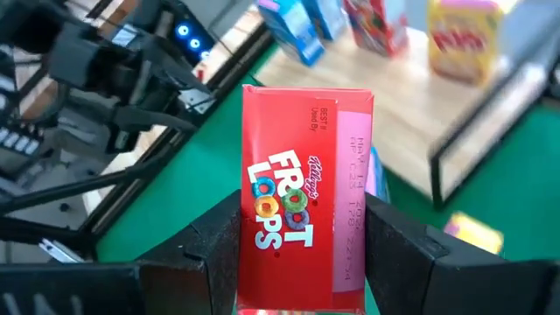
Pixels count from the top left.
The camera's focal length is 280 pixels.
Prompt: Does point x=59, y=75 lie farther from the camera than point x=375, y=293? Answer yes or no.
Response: yes

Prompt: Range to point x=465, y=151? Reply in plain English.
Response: 33.6 centimetres.

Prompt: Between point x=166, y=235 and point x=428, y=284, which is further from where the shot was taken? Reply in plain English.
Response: The farther one is point x=166, y=235.

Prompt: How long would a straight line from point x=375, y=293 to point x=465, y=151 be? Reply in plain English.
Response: 32.0 centimetres or so.

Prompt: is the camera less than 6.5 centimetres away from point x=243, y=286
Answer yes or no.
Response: no

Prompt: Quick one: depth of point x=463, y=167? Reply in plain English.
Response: Roughly 33.1 centimetres from the viewpoint.

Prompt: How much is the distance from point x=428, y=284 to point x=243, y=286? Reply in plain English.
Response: Roughly 5.3 centimetres in a straight line.

